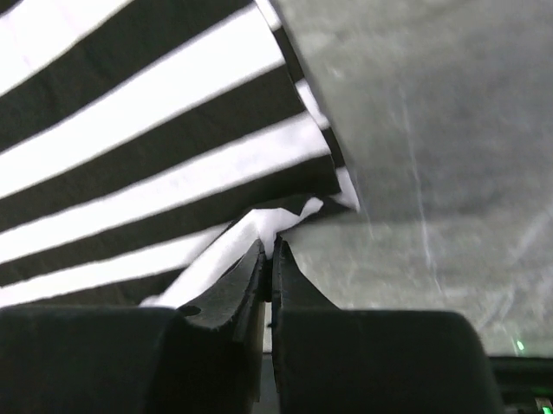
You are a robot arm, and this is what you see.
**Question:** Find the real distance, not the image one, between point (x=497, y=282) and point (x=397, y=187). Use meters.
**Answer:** It's about 0.08 meters.

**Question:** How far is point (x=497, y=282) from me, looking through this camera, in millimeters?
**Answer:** 160 millimeters from the camera.

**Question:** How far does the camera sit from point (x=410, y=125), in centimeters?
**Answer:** Looks like 12 centimeters.

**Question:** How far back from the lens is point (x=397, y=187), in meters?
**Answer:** 0.14 meters.

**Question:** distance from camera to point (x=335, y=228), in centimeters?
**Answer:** Estimated at 16 centimeters.

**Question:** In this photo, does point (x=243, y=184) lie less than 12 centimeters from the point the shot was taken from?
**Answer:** No

